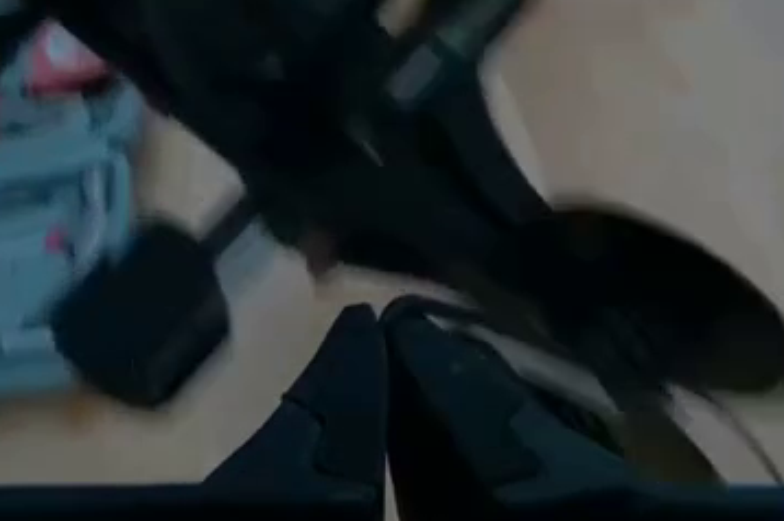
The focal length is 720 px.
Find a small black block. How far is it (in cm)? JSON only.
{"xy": [141, 318], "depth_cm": 15.1}
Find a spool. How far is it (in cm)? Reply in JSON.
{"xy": [660, 309], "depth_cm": 17.1}
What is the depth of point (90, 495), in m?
0.04
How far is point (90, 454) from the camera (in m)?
0.29
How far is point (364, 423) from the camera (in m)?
0.07
